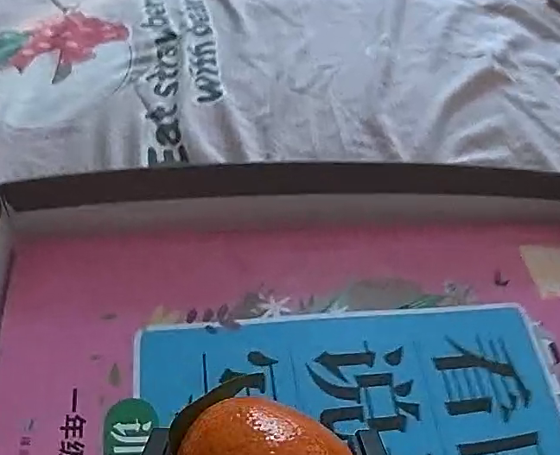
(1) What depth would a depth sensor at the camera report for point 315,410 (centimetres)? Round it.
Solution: 18 cm
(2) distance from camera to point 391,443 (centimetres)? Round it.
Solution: 17 cm
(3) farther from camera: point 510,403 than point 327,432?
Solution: yes
